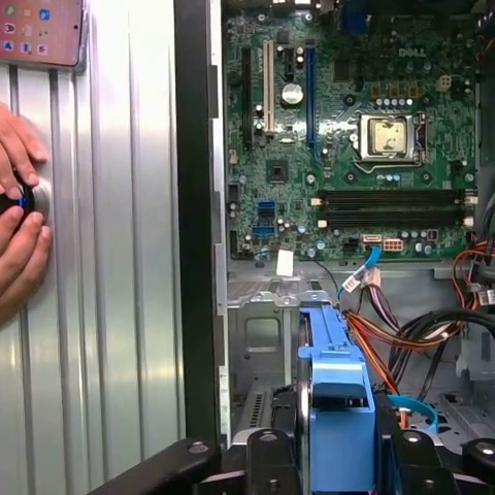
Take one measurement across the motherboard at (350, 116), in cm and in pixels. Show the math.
Real size ~ 22.2 cm
Opposite edges: (350, 26), (350, 258)
Size in the image = 258 - 26 = 232 px
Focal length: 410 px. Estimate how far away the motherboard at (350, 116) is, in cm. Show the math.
Depth = focal length * real size / size in the image = 410 * 22.2 / 232 = 39.2 cm
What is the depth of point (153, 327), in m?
0.419
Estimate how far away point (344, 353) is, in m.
0.145
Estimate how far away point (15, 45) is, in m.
0.388
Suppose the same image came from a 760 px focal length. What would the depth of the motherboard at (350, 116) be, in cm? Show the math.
Depth = focal length * real size / size in the image = 760 * 22.2 / 232 = 72.7 cm
